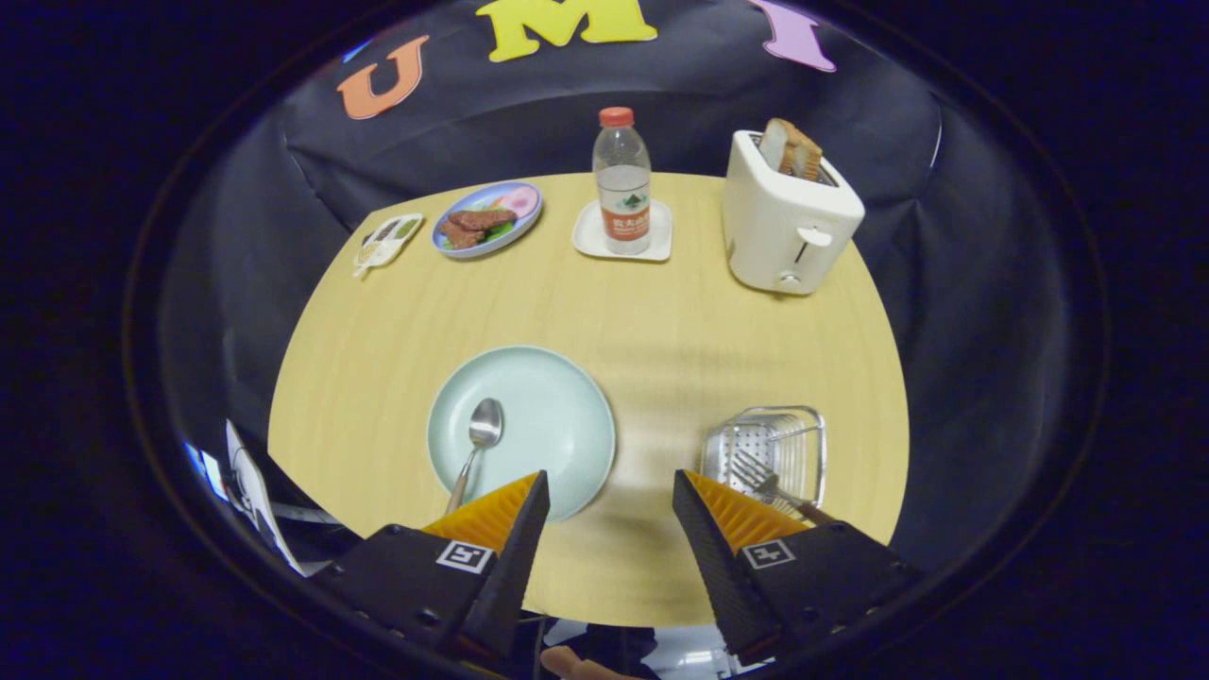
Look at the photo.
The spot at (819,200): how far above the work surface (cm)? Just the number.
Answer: 16.4
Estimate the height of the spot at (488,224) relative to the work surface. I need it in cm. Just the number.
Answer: 3.8
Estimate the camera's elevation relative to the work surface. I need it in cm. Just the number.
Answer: 29.4
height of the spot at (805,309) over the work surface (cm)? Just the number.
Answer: 0.0
